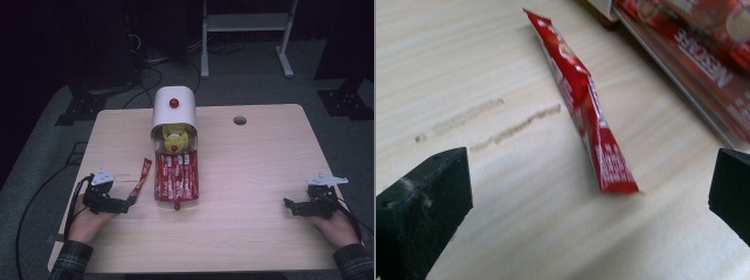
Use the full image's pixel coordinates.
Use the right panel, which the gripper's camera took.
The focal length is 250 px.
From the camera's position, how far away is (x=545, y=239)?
12.4 centimetres

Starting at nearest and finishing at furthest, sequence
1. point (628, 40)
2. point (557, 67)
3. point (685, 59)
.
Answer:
point (685, 59)
point (557, 67)
point (628, 40)

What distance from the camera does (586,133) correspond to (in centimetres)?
14.1

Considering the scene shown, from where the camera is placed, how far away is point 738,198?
79 millimetres

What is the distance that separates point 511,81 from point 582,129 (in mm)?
63

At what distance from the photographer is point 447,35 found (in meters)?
0.194

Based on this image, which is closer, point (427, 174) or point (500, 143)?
point (427, 174)

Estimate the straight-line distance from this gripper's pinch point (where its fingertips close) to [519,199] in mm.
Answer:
47

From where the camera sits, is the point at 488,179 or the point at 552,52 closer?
the point at 488,179

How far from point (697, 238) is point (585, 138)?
3.01 inches

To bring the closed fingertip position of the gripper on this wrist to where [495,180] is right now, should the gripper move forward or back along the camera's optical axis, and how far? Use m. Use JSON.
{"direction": "forward", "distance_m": 0.025}

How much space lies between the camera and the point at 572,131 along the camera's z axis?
15.4cm

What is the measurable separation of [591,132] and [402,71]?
0.139m

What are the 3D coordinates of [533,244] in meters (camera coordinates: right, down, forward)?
(-0.014, 0.051, 0.123)

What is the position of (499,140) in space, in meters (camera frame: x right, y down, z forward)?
(-0.037, 0.000, 0.150)

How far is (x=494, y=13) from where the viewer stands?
0.208 metres

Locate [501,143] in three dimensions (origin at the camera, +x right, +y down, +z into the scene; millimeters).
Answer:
(-36, 2, 149)

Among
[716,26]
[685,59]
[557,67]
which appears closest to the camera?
[716,26]

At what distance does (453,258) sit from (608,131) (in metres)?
0.097

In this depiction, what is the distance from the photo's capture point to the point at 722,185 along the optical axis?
0.085 metres

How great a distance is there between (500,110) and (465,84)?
0.033 metres

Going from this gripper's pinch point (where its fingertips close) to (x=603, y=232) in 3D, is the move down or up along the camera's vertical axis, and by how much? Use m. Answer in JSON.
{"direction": "down", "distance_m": 0.039}

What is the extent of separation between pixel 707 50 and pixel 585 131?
0.258 feet

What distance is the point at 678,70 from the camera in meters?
0.152

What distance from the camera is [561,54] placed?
16.7 cm

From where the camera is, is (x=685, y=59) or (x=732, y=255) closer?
(x=732, y=255)

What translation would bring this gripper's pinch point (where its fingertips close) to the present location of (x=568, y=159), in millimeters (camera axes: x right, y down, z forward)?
(-9, 3, 32)
